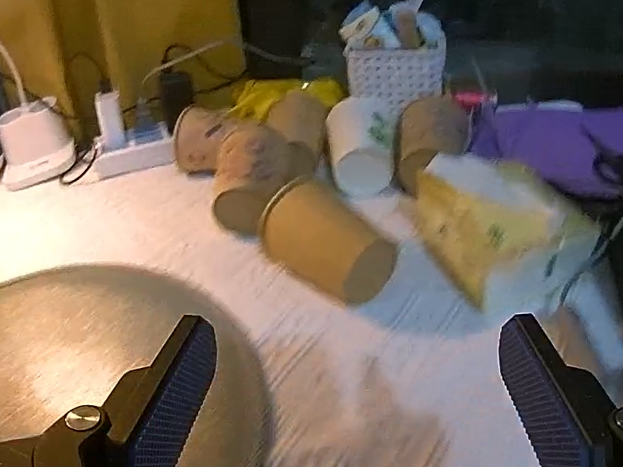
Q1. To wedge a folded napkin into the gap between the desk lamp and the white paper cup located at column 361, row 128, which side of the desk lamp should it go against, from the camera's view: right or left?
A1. right

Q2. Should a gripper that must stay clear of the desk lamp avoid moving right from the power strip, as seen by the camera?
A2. no

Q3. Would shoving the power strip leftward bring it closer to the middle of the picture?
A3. no

